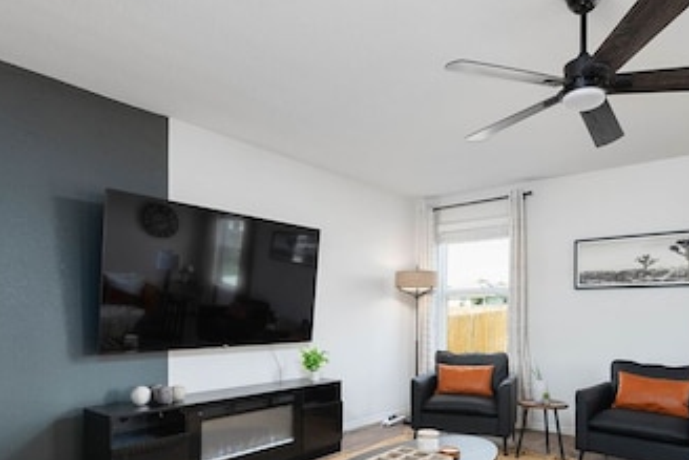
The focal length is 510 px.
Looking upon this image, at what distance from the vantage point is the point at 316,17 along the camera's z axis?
2.52 meters

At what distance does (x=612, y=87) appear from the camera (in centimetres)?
220

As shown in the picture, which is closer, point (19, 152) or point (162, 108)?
point (19, 152)

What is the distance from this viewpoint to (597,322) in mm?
4385

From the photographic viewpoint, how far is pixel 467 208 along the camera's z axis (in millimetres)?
5506

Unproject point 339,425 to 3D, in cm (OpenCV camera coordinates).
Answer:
(-3, 161, 390)

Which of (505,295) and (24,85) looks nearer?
(24,85)

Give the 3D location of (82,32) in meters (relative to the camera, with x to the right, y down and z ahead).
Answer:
(-1.24, -0.91, 2.75)

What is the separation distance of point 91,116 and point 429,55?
2059mm

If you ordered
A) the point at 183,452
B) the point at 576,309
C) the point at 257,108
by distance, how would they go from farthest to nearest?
the point at 576,309 → the point at 257,108 → the point at 183,452

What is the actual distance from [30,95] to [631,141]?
13.3 feet

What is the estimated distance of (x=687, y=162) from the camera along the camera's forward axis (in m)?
4.18

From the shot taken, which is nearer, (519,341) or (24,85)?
(24,85)

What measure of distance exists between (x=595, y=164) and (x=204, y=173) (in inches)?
130

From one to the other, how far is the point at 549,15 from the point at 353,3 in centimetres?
88

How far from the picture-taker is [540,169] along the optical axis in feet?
15.3

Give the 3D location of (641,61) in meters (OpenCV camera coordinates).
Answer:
(1.60, -0.86, 2.77)

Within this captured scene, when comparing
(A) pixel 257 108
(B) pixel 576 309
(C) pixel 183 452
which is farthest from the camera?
(B) pixel 576 309

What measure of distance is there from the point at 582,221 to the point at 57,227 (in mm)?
4202

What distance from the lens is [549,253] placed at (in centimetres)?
482

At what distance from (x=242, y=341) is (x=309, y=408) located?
72cm

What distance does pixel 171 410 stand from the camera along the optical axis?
2.95m

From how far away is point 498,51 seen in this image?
2732 millimetres
